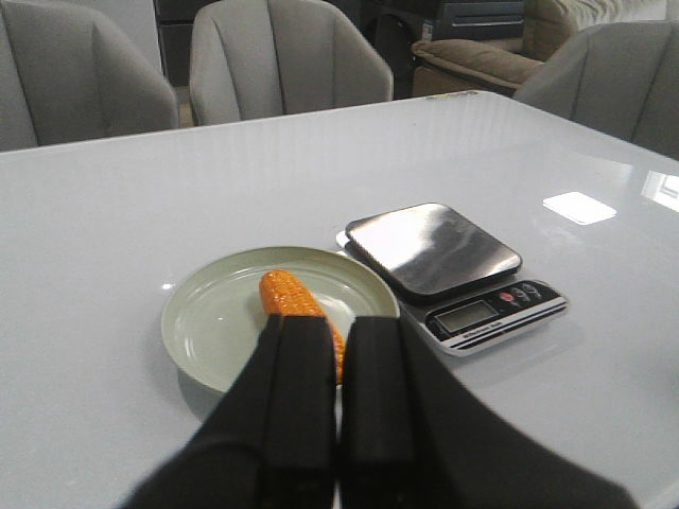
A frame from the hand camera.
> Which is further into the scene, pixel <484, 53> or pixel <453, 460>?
Pixel <484, 53>
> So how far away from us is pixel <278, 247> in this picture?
~52.3 cm
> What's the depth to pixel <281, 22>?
~122.7 cm
